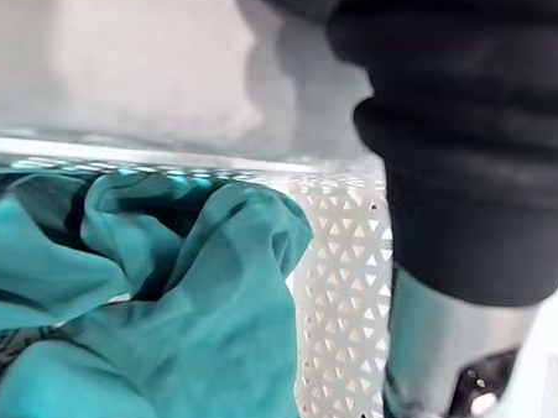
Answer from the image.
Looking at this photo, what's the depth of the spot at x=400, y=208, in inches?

2.7 in

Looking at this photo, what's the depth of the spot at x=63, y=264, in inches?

4.5 in

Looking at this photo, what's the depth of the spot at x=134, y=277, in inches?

5.2 in

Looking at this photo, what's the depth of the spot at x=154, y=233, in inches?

5.4 in

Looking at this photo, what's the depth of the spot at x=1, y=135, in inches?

3.3 in

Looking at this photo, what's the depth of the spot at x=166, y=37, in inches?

2.9 in

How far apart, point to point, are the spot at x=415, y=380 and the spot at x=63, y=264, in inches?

3.9 in

